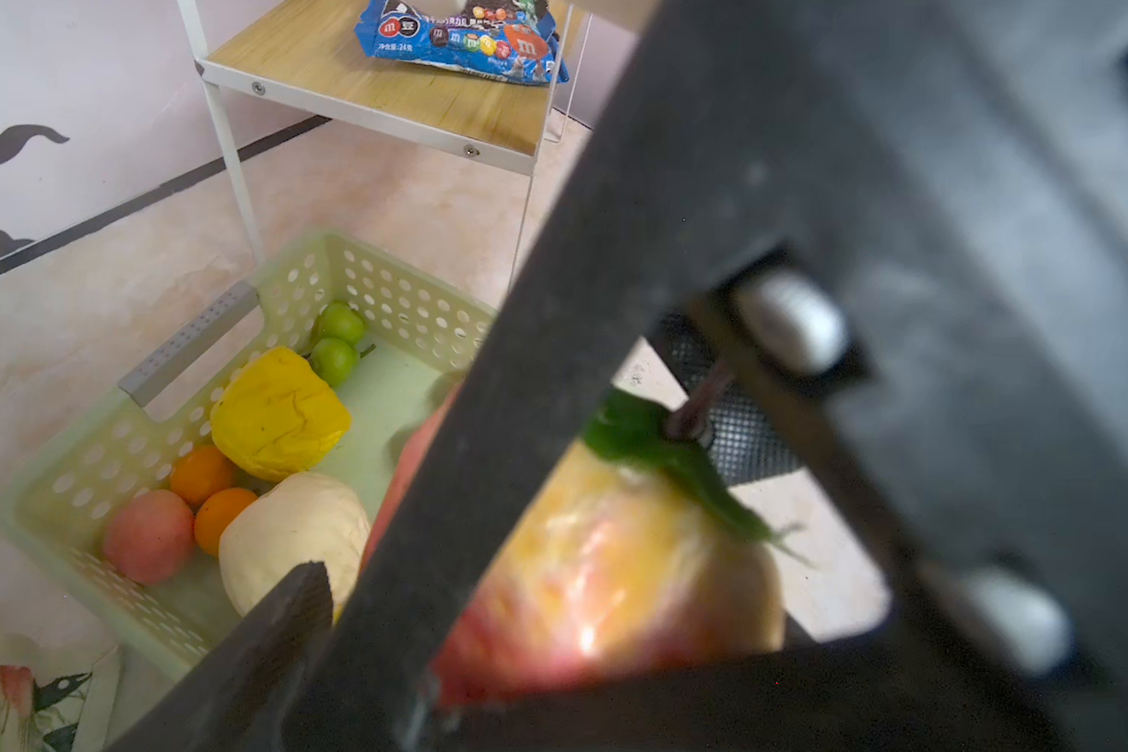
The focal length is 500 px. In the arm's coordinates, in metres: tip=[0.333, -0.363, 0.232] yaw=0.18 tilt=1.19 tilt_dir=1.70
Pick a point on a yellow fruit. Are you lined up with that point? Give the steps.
Yellow fruit: pixel (279, 412)
Spot straight below the gripper: (506, 594)
Offset right in the image ≈ -0.107 m
Offset up in the image ≈ 0.116 m
Image right, in the arm's axes = (cos(yaw), sin(yaw)) = (cos(0.18), sin(0.18)) = (0.984, 0.179)
Image up, in the arm's axes = (-sin(yaw), cos(yaw)) = (-0.179, 0.984)
Move = offset right × image right + offset up × image up = -0.107 × (0.984, 0.179) + 0.116 × (-0.179, 0.984) = (-0.126, 0.095) m
New position = tip + move = (0.333, -0.363) + (-0.126, 0.095) = (0.207, -0.268) m
Distance to move = √((-0.126)² + 0.095²) = 0.158 m
Lined up (within 0.02 m)? 0.158 ≥ 0.02, so no
